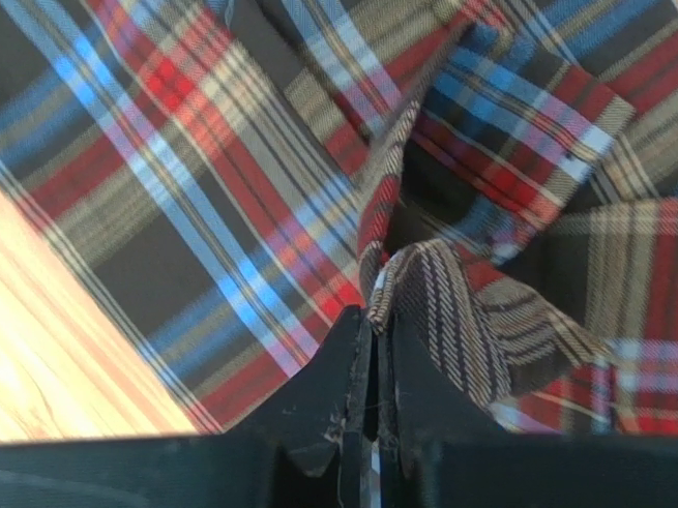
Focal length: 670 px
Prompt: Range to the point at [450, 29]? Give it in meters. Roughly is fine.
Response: I'd estimate 0.25 m.

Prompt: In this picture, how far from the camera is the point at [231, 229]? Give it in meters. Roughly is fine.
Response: Looks like 0.28 m.

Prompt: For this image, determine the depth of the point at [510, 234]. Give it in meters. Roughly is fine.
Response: I'd say 0.25 m.

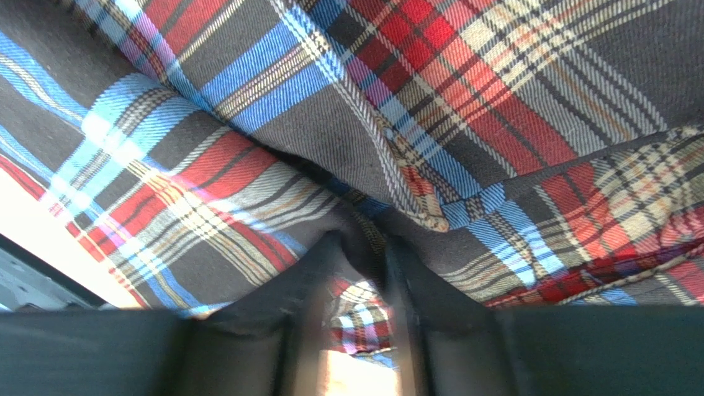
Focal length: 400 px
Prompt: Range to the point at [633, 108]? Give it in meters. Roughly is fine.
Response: I'd estimate 0.10 m.

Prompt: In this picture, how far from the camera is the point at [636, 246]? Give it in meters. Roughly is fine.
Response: Looks like 0.13 m.

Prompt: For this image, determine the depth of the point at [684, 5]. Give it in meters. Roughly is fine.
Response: I'd say 0.09 m.

